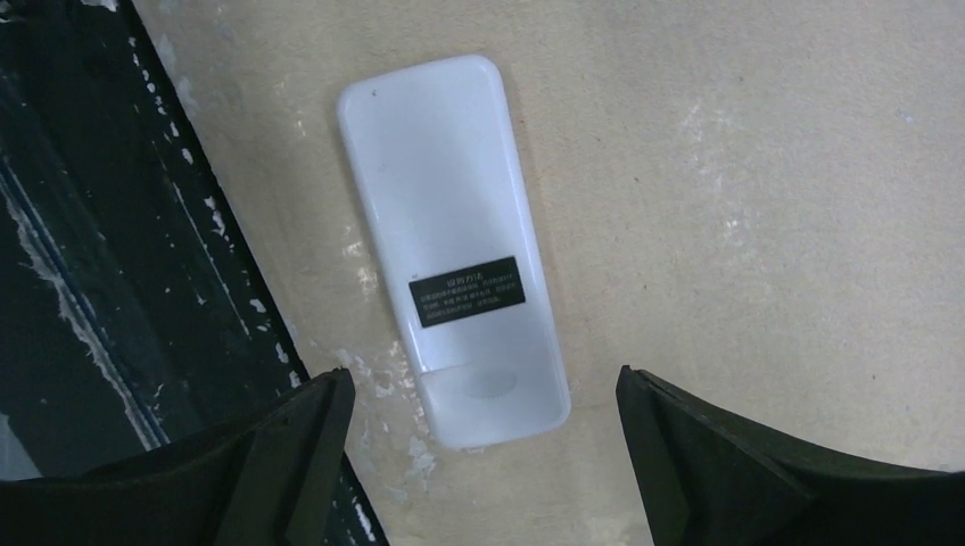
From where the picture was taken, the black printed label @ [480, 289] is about 17 cm away.
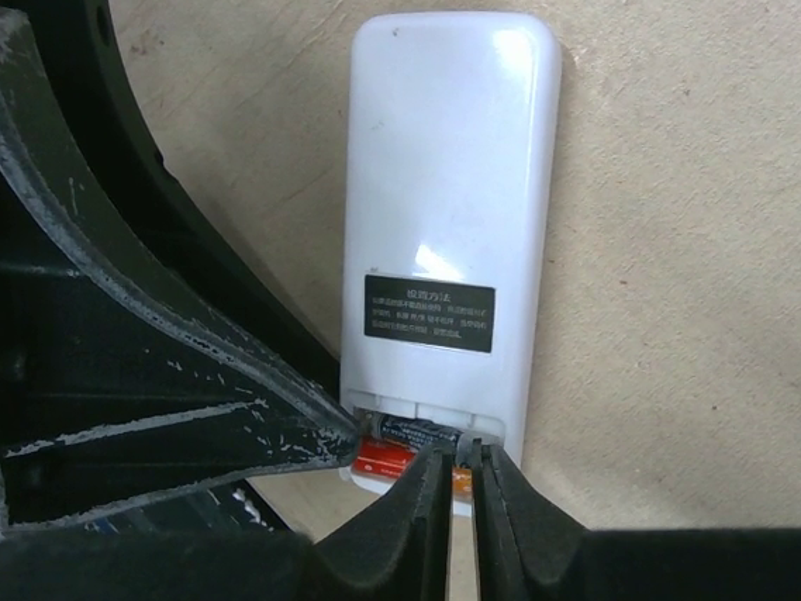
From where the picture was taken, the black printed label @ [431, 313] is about 16 cm away.
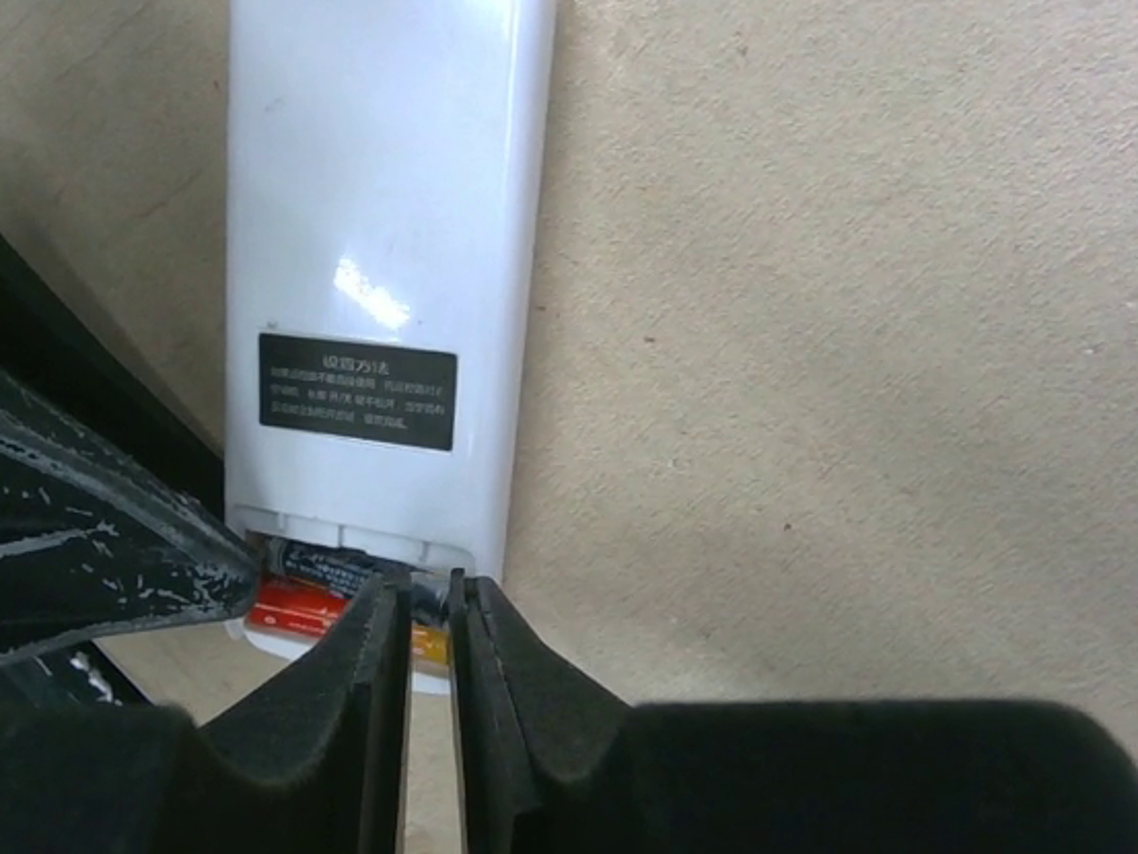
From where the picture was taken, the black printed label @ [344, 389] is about 16 cm away.
